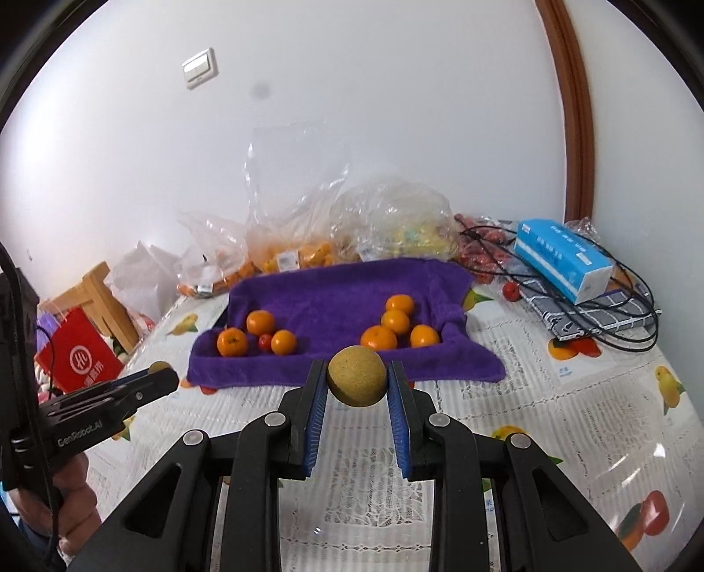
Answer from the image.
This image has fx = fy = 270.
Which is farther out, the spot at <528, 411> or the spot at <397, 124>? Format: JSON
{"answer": "spot at <397, 124>"}
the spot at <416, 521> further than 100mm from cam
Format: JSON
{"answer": true}
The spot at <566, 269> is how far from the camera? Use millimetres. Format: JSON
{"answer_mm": 283}
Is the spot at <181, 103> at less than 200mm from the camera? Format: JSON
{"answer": false}
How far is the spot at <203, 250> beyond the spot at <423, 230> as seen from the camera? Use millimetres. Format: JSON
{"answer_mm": 78}
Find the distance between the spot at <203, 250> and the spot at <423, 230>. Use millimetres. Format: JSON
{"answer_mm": 401}
